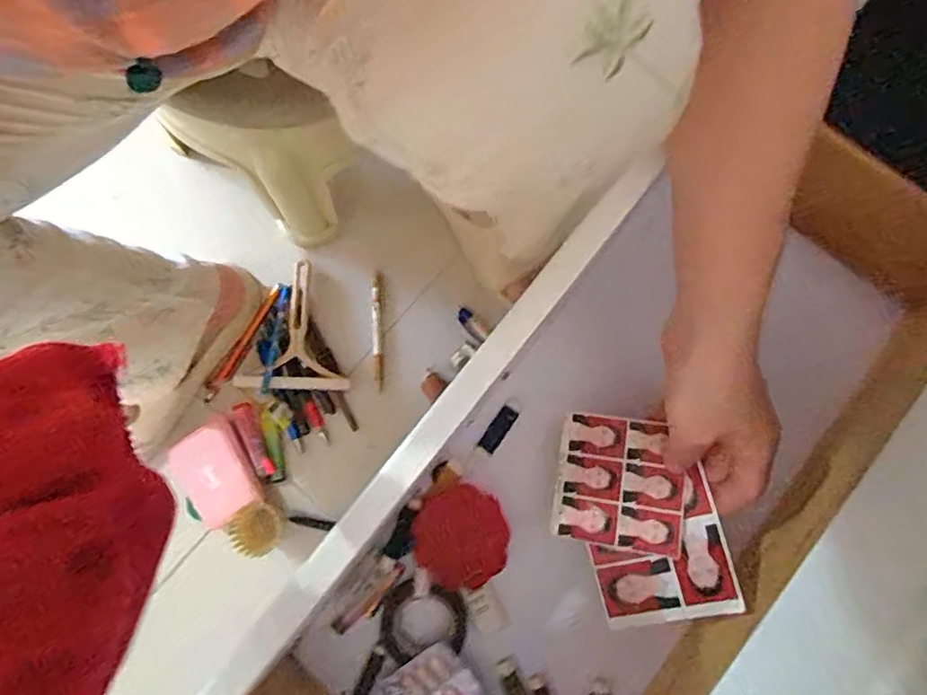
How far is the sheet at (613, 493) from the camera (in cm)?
40.3
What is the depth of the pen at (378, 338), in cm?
65.4
